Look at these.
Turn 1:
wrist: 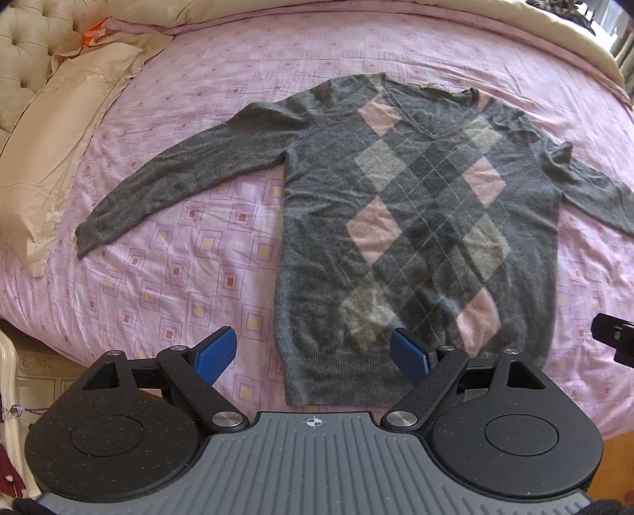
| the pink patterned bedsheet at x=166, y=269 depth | 38.9 centimeters |
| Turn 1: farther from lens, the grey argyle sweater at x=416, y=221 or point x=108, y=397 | the grey argyle sweater at x=416, y=221 |
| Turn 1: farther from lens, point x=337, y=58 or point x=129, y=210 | point x=337, y=58 |
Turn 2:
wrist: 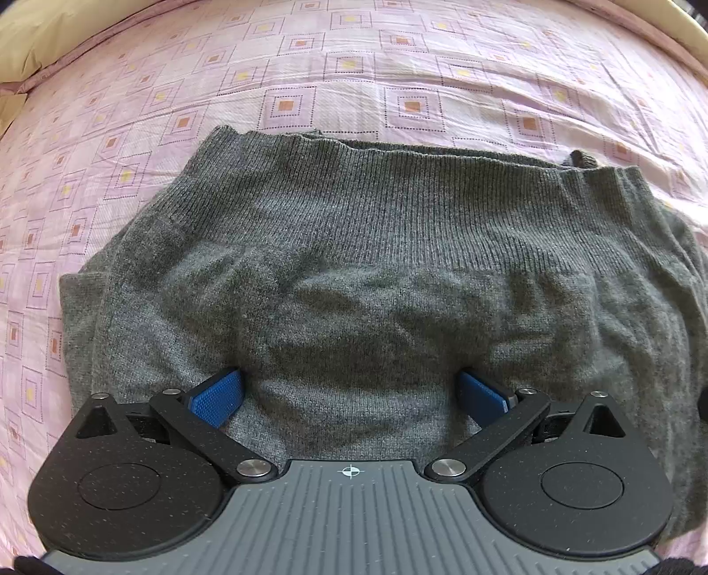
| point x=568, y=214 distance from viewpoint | 16.0 centimeters |
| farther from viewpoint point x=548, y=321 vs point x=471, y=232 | point x=471, y=232 |
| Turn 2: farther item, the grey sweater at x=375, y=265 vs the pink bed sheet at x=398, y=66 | the pink bed sheet |
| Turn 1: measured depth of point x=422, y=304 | 33.6 centimeters |
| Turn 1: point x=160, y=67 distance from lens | 57.9 centimeters |
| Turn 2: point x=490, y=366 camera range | 13.1 centimeters |
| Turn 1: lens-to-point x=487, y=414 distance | 5.7 centimeters |
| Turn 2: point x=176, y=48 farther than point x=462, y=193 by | 8.0 centimeters |
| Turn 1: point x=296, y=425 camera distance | 6.1 centimeters |
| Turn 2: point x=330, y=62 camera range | 20.8 centimeters |
